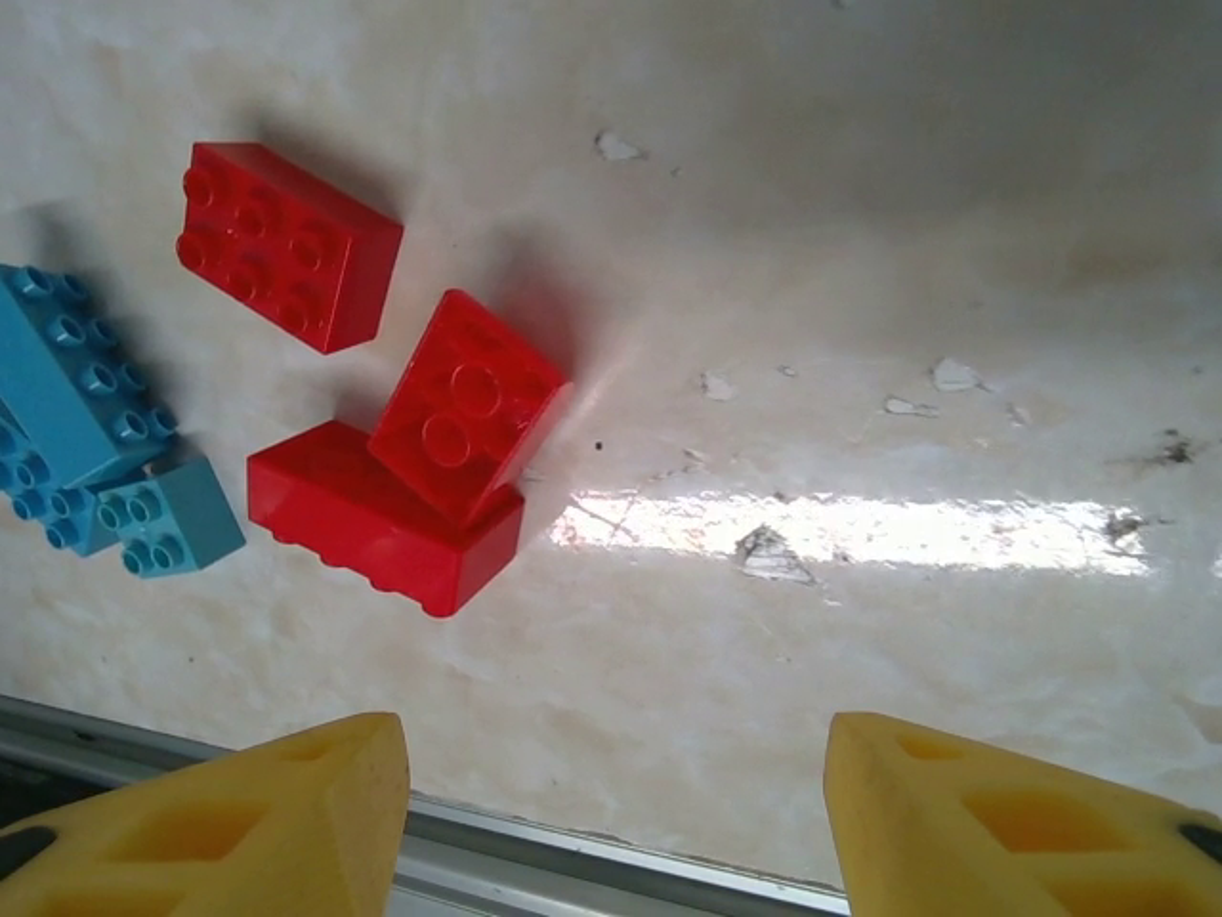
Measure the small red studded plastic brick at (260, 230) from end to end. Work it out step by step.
True size ≈ 5.3 cm
Opposite edges: (183, 186), (382, 300)
Size in pixels = √((382 - 183)² + (300 - 186)²) = 229 px
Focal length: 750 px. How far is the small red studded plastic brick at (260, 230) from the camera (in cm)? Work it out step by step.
Depth = focal length × true size / size in pixels = 750 × 5.3 / 229 = 17.4 cm
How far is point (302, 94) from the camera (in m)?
0.179
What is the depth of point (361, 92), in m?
0.173
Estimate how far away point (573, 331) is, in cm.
17.4
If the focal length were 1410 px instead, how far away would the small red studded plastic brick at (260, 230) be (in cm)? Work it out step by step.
Depth = focal length × true size / size in pixels = 1410 × 5.3 / 229 = 32.6 cm
